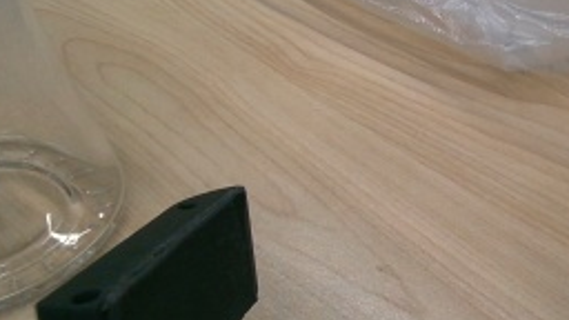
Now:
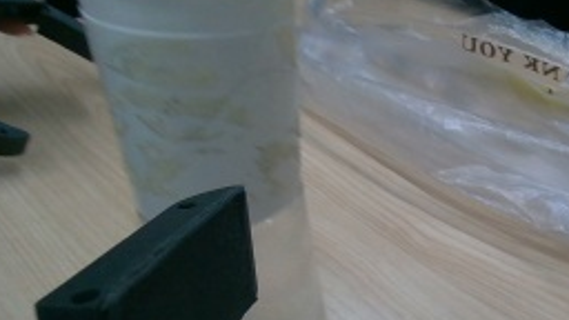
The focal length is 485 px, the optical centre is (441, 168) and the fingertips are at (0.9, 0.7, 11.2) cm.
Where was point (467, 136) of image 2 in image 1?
out of view
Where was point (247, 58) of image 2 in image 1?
out of view
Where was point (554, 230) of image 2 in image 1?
[478, 43]
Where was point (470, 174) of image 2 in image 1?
out of view
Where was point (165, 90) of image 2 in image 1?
out of view
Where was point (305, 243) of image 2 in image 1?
[124, 50]
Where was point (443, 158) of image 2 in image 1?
out of view
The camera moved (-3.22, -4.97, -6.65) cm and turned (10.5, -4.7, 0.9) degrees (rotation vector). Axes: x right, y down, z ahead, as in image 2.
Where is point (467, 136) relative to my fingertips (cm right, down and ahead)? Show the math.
Same point in image 1: out of view, so can't triangulate
Depth by eye ≈ 29.9 cm
Right of the camera = (x - centre x) × depth / focal length = (467 - 441) × 29.9 / 485 = 1.6 cm
Down from the camera = (y - centre y) × depth / focal length = (136 - 168) × 29.9 / 485 = -2.0 cm
Offset = (right, down, depth) - fingertips = (1.6, -2.0, 29.9) - (0.9, 0.7, 11.2) = (0.7, -2.7, 18.7) cm
Would closing now pinch that exact spot? no
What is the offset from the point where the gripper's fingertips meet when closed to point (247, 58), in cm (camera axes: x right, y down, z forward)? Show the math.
Same point in image 1: out of view, so can't triangulate
Depth by eye ≈ 10.4 cm
Right of the camera = (x - centre x) × depth / focal length = (247 - 441) × 10.4 / 485 = -4.2 cm
Down from the camera = (y - centre y) × depth / focal length = (58 - 168) × 10.4 / 485 = -2.4 cm
Offset = (right, down, depth) - fingertips = (-4.2, -2.4, 10.4) - (0.9, 0.7, 11.2) = (-5.1, -3.1, -0.8) cm
Would closing now pinch that exact spot? no
